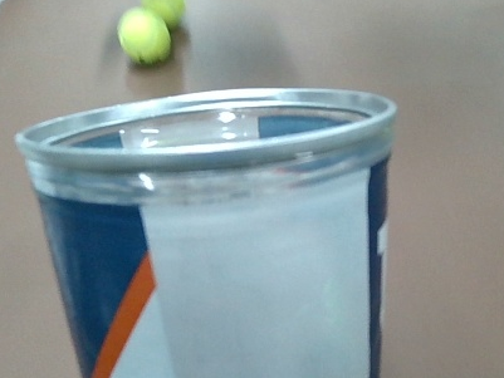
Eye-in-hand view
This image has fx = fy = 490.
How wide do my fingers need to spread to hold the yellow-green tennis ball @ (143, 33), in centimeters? 6.8 cm
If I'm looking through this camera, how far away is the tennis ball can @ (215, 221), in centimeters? 7.3 cm
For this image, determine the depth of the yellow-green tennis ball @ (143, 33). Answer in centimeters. 66.2 cm
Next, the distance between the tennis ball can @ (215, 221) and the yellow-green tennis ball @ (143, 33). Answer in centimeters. 67.9 cm
